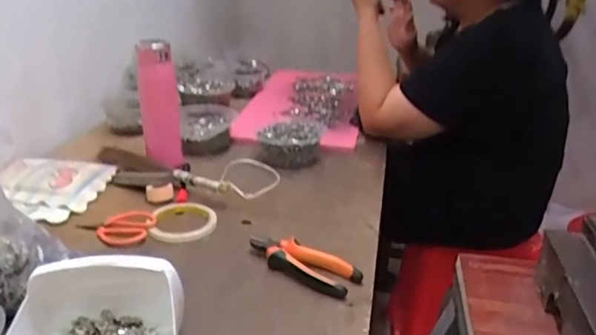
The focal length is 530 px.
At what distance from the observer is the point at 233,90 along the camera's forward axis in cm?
126.2

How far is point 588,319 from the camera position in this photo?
52.9 centimetres

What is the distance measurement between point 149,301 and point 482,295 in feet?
1.366

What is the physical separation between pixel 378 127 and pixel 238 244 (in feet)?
1.774

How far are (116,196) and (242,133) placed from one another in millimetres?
417

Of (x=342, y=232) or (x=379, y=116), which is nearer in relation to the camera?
(x=342, y=232)

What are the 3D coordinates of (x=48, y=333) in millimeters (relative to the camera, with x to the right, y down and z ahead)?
(-249, 165, 532)

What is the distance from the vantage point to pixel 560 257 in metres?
0.624

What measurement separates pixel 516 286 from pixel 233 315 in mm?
386

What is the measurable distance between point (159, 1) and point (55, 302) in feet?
3.278

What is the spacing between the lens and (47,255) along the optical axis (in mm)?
591

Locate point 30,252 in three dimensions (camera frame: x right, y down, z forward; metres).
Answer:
(-0.290, 0.092, 0.578)

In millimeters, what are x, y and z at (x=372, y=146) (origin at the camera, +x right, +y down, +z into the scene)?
(157, -44, 1123)

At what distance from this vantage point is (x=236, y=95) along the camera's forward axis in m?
1.324

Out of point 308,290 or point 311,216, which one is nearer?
point 308,290

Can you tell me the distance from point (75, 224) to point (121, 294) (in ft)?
0.794

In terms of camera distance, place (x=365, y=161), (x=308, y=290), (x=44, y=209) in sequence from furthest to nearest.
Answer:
(x=365, y=161)
(x=44, y=209)
(x=308, y=290)

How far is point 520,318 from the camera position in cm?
65.9

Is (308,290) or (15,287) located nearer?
(15,287)

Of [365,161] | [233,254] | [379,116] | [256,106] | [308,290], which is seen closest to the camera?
[308,290]

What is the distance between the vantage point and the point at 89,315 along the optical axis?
550 mm

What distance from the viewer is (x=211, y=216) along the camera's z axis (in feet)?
2.576

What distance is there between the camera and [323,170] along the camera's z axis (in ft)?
3.240
